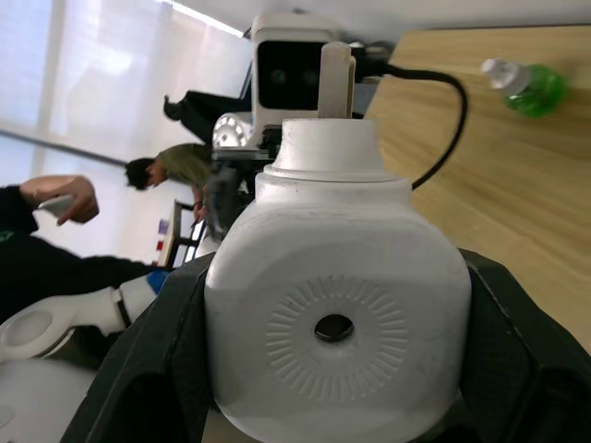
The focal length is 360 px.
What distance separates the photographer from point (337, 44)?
8.4 cm

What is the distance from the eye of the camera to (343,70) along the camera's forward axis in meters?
0.08

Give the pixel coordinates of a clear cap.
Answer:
(505, 75)

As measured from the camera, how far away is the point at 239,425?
0.267 ft

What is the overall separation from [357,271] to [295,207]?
18mm

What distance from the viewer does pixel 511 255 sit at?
39.0cm

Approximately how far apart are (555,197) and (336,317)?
1.253 feet

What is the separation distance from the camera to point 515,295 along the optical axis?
6.9 centimetres

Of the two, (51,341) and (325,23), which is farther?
(51,341)

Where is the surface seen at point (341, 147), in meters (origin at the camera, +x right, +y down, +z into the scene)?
(0.009, -0.016, 0.077)

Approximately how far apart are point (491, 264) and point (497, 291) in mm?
11

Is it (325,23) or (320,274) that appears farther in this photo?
(325,23)

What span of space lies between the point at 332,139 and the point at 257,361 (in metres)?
0.05

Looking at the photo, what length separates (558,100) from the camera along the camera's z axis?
34.9 cm

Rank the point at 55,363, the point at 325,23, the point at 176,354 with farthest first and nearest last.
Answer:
the point at 55,363 → the point at 325,23 → the point at 176,354

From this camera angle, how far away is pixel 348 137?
7.7cm

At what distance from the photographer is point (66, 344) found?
314mm

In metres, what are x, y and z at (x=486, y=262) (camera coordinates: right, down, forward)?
(0.043, 0.009, 0.082)
